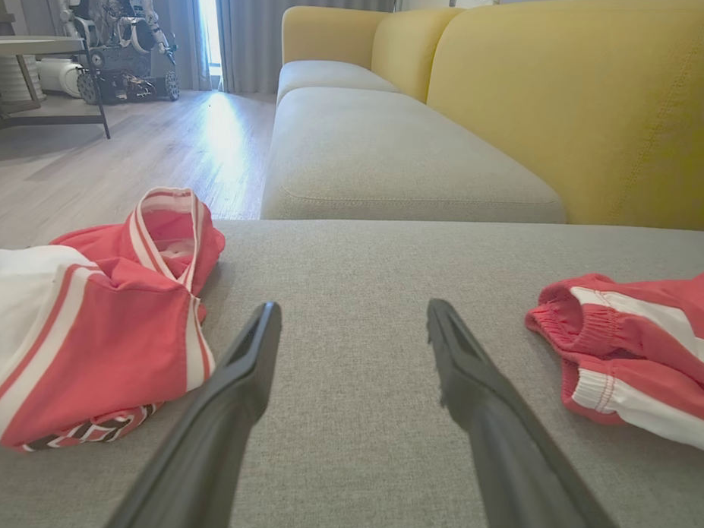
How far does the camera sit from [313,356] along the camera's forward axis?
25.0 centimetres

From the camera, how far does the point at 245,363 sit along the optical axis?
0.080 metres

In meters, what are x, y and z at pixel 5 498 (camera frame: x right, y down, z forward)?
(-0.171, 0.116, 0.168)

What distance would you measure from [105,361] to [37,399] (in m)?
0.032

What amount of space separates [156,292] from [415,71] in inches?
68.76

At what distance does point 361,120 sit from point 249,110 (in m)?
2.136

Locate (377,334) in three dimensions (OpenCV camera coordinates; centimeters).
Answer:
(1.8, 5.2, 27.1)

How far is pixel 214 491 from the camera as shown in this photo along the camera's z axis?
60 mm

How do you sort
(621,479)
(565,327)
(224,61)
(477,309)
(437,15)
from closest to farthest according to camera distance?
(621,479) < (565,327) < (477,309) < (437,15) < (224,61)

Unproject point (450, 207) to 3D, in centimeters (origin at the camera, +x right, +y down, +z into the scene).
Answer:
(16.9, -9.6, 63.9)

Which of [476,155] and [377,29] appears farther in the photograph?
[377,29]

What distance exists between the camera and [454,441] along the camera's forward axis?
0.672ft

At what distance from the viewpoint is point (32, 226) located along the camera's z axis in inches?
44.01

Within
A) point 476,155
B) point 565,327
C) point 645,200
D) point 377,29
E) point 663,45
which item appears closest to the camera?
point 565,327

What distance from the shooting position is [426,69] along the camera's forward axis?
62.50 inches

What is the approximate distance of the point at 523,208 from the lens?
0.667 meters

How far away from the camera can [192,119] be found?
242.2 centimetres

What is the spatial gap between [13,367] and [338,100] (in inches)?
47.17

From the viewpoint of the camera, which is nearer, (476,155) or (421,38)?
(476,155)

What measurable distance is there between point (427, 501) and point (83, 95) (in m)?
3.418

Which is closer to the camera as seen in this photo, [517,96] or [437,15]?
[517,96]

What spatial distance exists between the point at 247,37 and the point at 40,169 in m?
2.356

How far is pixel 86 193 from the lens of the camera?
1.358 meters
